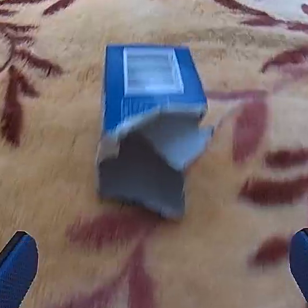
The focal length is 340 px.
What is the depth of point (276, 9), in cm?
32.9
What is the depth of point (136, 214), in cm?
17.6
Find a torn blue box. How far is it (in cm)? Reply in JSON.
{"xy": [149, 134], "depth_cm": 15.7}
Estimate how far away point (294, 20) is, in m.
0.318
